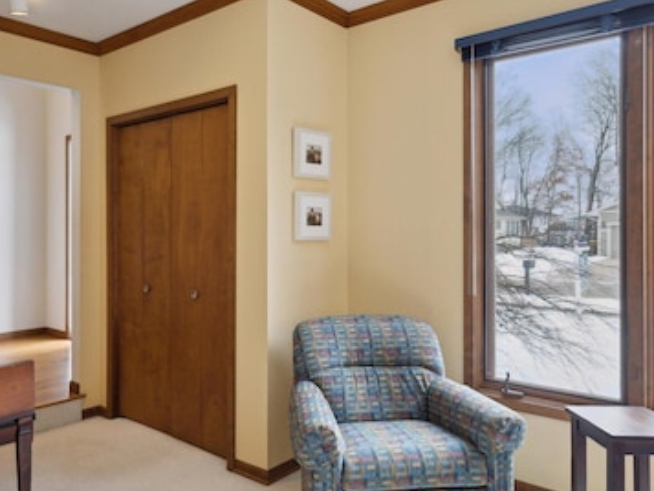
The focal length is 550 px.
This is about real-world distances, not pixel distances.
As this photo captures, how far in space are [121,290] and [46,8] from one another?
6.03ft

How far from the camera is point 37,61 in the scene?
3.42 meters

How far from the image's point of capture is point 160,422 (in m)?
3.47

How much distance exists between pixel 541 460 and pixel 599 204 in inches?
49.4

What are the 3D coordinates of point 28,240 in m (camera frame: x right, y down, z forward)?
(-3.28, -0.05, 5.73)

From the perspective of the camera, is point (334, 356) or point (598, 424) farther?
point (334, 356)

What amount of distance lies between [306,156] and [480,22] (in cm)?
112

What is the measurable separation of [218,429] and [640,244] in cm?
235

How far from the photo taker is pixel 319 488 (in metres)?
2.02

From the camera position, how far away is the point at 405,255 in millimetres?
3150

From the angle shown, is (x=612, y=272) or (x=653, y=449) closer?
(x=653, y=449)

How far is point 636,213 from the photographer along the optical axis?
8.34ft

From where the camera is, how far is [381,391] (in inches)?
103

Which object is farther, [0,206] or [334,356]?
[0,206]

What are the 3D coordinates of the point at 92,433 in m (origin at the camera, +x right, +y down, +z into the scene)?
(-1.51, 1.21, 3.41)

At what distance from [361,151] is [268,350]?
132cm

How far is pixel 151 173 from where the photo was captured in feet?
11.5

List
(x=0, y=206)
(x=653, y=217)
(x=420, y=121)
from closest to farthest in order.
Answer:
(x=653, y=217) → (x=420, y=121) → (x=0, y=206)

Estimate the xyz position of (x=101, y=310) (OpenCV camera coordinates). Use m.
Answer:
(-1.61, 0.46, 3.76)

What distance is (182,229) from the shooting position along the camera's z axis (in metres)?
3.30

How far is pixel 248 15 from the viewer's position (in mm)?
2879

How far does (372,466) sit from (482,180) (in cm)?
160

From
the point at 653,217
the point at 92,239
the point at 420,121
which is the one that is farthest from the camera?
the point at 92,239
